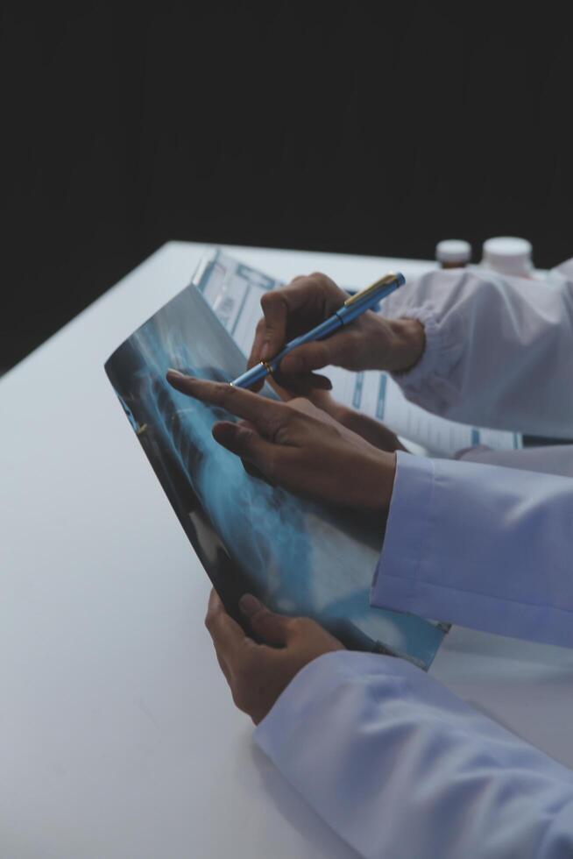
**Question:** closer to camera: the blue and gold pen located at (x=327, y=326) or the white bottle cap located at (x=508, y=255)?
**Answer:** the blue and gold pen

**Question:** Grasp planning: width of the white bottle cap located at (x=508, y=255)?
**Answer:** 4.1 centimetres

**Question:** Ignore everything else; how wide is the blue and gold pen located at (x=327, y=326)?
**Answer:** 1.0 centimetres

